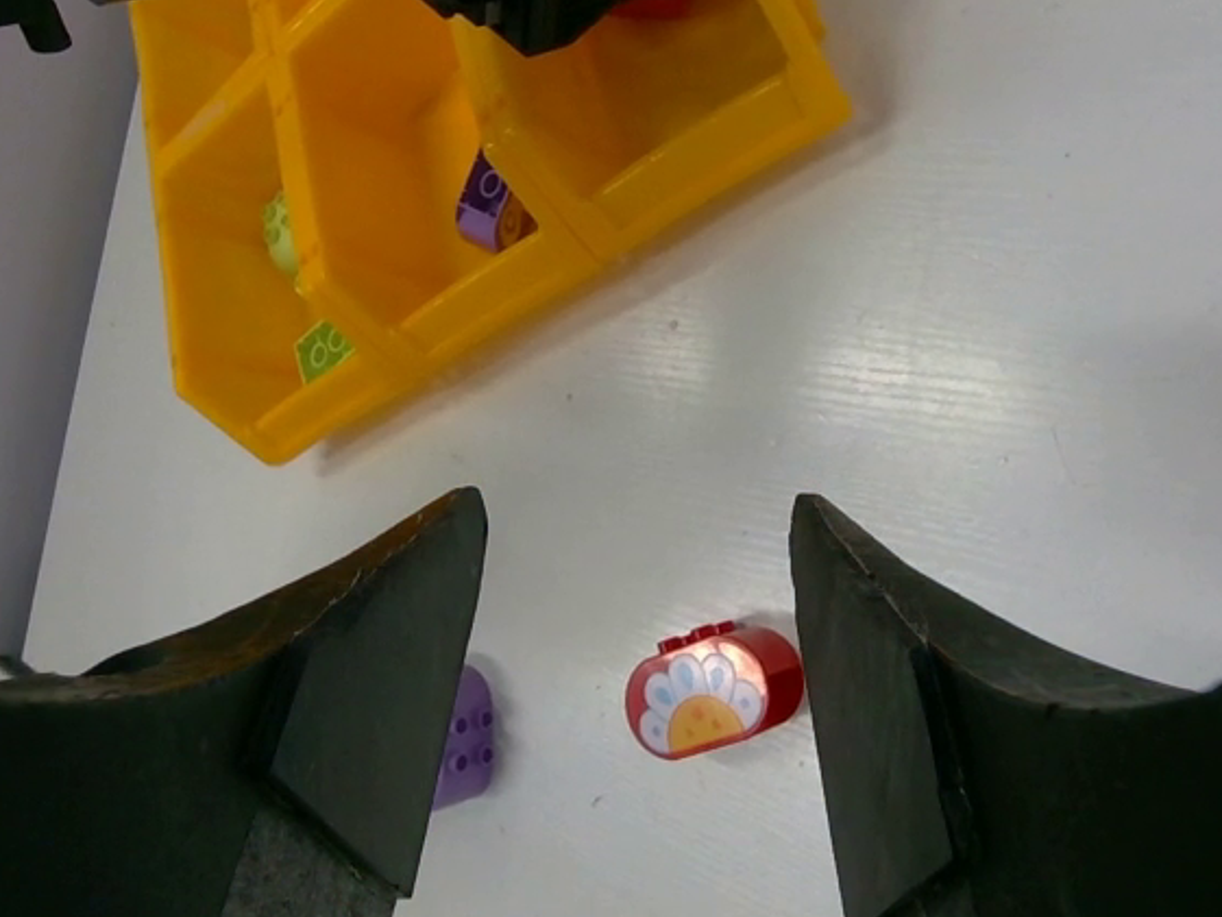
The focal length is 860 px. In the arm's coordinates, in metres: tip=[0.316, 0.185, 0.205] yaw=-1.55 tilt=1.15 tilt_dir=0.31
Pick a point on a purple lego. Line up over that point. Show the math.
Purple lego: at (465, 774)
Going straight down, the gripper lands at: (947, 541)
Offset right in the picture ~ -0.217 m
Offset up in the picture ~ -0.103 m
Picture right, in the arm's axes = (cos(yaw), sin(yaw)) = (cos(-1.55), sin(-1.55)) = (0.021, -1.000)
Picture up, in the arm's axes = (-sin(yaw), cos(yaw)) = (1.000, 0.021)
Move = offset right * picture right + offset up * picture up = -0.217 * (0.021, -1.000) + (-0.103) * (1.000, 0.021) = (-0.108, 0.215) m
New position = tip + move = (0.316, 0.185) + (-0.108, 0.215) = (0.208, 0.400) m
Length of the move = sqrt((-0.108)**2 + 0.215**2) = 0.241 m
Lined up before moving (within 0.02 m)? 0.241 >= 0.02, so no
